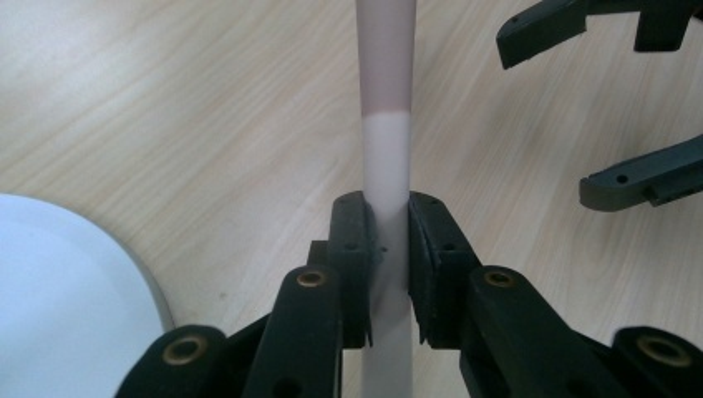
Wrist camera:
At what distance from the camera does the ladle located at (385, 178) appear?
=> Around 94 millimetres
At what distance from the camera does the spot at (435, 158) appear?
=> Around 228 millimetres
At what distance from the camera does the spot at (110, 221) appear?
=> Around 190 millimetres
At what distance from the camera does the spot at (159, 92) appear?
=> Around 227 millimetres
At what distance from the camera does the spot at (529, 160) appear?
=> Around 235 millimetres
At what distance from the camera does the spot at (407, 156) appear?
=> Around 95 millimetres
